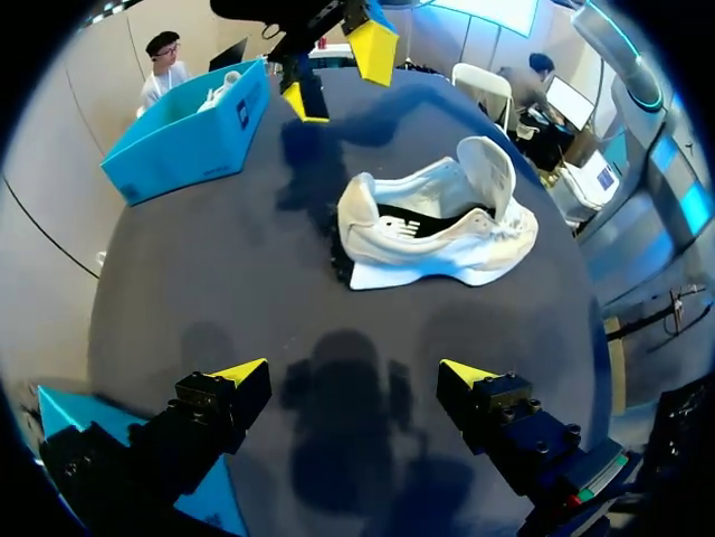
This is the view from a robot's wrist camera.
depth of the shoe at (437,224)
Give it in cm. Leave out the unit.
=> 26.8
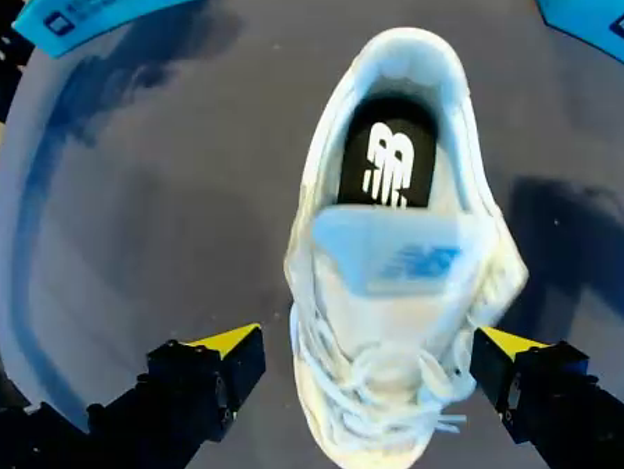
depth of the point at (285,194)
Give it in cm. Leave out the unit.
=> 22.5
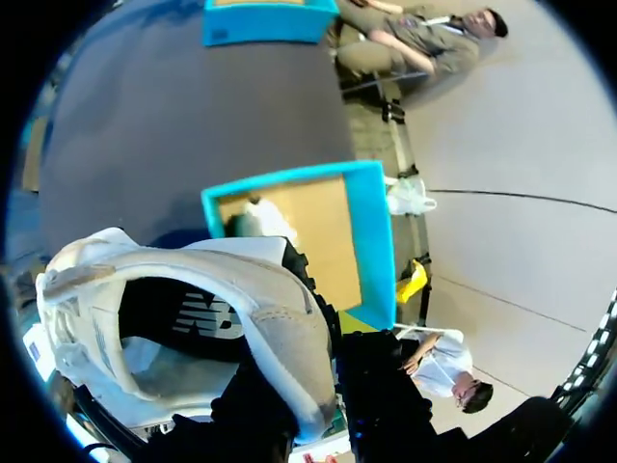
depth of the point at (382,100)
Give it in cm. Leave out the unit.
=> 132.7
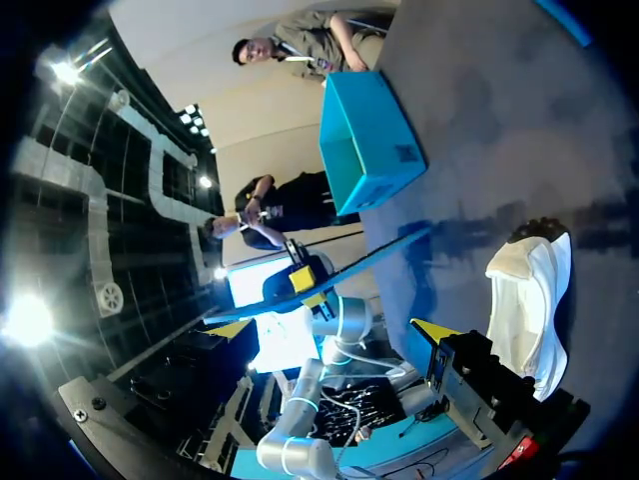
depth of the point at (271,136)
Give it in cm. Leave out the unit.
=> 221.1
